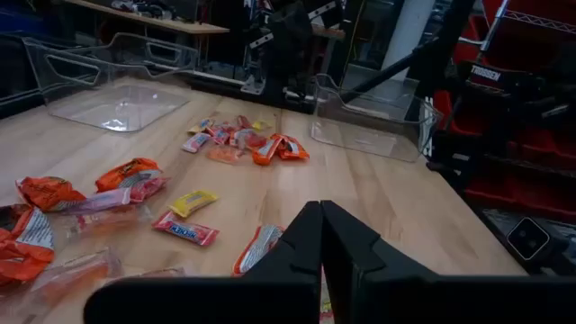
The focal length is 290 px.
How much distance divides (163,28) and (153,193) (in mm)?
2396

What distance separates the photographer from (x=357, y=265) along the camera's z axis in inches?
2.45

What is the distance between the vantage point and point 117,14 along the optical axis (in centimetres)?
228.1

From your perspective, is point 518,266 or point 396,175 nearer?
point 518,266

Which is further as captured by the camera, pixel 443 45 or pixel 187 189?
pixel 443 45

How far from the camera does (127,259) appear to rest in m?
0.253

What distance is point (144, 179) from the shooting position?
1.086 feet

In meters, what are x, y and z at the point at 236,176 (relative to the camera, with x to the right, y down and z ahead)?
(-0.075, 0.017, 0.407)

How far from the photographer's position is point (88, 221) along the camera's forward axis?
0.874 feet

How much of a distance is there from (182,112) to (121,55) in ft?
0.551

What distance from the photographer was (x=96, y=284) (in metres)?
0.227

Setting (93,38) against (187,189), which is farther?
(93,38)

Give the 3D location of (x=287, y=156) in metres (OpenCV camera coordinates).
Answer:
(-0.004, -0.014, 0.479)

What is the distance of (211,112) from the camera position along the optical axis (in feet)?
1.965

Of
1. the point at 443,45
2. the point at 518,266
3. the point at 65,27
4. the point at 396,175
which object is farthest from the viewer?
the point at 65,27

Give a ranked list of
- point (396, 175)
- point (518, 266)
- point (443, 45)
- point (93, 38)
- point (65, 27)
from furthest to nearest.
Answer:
point (93, 38), point (65, 27), point (443, 45), point (396, 175), point (518, 266)

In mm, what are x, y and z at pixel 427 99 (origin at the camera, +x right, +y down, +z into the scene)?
(337, -159, 708)

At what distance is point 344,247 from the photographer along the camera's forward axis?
0.233 ft

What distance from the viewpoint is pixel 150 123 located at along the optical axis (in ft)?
1.627

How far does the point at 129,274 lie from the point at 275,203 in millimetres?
179

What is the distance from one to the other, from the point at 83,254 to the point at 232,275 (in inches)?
5.12

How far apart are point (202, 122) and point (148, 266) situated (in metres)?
0.313
